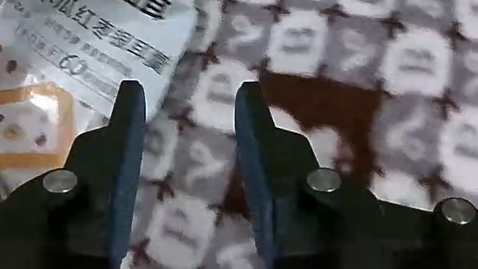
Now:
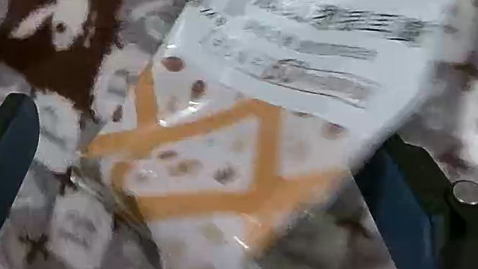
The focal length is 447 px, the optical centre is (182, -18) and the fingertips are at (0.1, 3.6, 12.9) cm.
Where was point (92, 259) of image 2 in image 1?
out of view
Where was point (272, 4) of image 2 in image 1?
[65, 10]
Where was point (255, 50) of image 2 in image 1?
[52, 43]
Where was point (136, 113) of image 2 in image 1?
out of view
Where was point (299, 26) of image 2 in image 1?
[83, 31]
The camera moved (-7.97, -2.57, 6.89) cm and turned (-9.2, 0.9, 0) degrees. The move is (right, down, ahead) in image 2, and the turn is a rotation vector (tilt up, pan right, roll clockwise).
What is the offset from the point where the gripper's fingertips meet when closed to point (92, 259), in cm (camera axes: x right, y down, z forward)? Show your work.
In image 1: out of view, so can't triangulate
Estimated depth ≈ 12.7 cm
Right of the camera ≈ -3.0 cm
Down from the camera ≈ 9.3 cm
Offset = (right, down, depth) - fingertips = (-3.0, 9.3, 12.7) - (0.1, 3.6, 12.9) = (-3.1, 5.7, -0.2) cm
Between the fingers? no
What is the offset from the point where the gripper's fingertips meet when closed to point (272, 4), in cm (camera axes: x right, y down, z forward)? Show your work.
In image 1: (65, 10)
Lens distortion: small
With the camera's turn undone = (65, 10) rotated by (9.2, -0.9, 0) degrees = (57, -62)
Parallax in x = 57 - 272 = -215 px
Pixels from centre = 57 - 182 = -125 px
Depth = (focal length × move right - pixels from centre × move ahead) / parallax = (447 × (-7.97) - (-125) × 6.89) / (-215) = (-3562.59 - (-861.25)) / (-215) = -2701.34 / (-215) = 12.6 cm
Right of the camera = (x - centre x) × depth / focal length = (272 - 182) × 12.6 / 447 = 2.5 cm
Down from the camera = (y - centre y) × depth / focal length = (4 - (-18)) × 12.6 / 447 = 0.6 cm
Offset = (right, down, depth) - fingertips = (2.5, 0.6, 12.6) - (0.1, 3.6, 12.9) = (2.4, -3.0, -0.3) cm
Between the fingers? no
